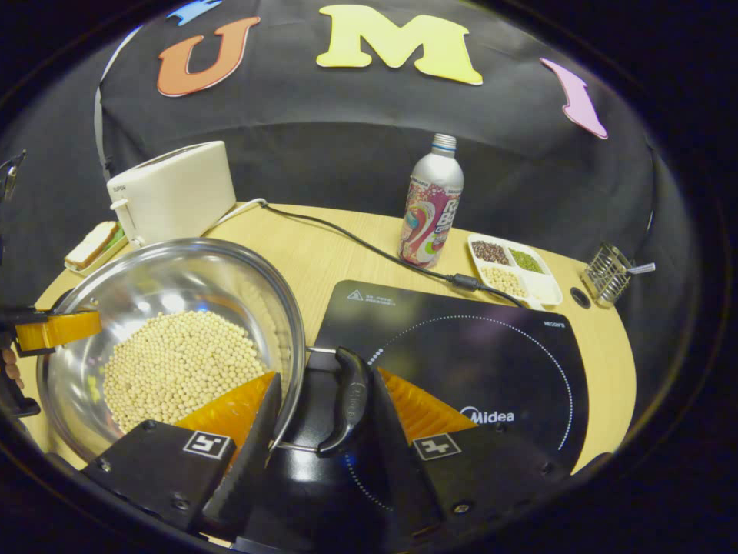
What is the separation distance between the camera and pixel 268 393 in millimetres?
103

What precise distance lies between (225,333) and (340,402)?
0.14 m

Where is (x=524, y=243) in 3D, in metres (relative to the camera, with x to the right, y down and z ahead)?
(0.432, -0.103, 0.574)

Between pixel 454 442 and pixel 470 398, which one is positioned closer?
pixel 454 442

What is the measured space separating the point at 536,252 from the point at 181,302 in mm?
571

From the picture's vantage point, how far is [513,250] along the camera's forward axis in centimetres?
39.9

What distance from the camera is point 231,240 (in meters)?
0.35

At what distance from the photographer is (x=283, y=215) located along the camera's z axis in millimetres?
428

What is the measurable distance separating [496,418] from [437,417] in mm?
93

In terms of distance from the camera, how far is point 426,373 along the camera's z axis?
6.49 inches

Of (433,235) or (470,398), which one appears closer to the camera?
(470,398)

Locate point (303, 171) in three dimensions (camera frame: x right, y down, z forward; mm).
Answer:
(-142, -280, 512)

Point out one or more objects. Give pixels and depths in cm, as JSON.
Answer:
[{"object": "induction cooktop", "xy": [469, 362], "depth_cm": 17.6}]

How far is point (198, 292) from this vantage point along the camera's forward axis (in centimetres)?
20.3

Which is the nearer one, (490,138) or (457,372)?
(457,372)

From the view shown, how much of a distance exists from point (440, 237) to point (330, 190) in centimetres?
34.1

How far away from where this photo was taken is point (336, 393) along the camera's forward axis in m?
0.14

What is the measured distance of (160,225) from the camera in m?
0.25
